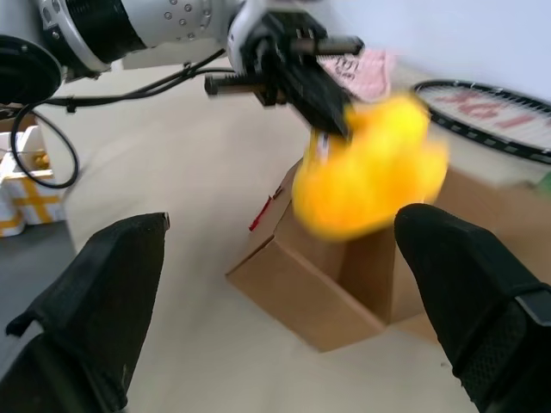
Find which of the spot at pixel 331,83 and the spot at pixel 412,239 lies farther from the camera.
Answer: The spot at pixel 331,83
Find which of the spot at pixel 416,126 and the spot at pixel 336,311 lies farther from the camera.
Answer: The spot at pixel 336,311
